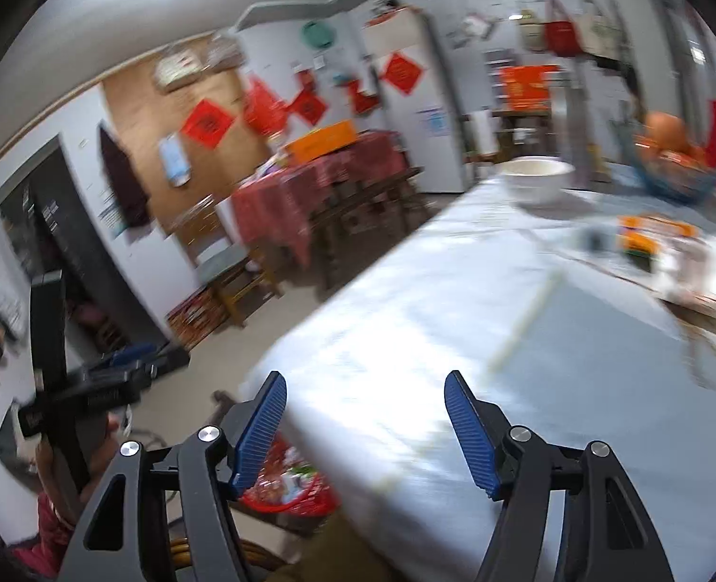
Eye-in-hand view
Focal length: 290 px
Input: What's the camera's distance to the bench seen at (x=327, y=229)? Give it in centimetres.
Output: 157.5 centimetres.
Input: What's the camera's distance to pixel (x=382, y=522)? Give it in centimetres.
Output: 13.1 centimetres.
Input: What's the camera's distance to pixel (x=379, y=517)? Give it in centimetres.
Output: 13.3 centimetres.
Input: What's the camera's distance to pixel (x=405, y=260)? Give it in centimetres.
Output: 35.9 centimetres.
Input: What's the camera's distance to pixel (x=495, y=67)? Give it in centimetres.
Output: 157.1 centimetres.
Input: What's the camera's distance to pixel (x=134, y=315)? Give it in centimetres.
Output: 180.8 centimetres.
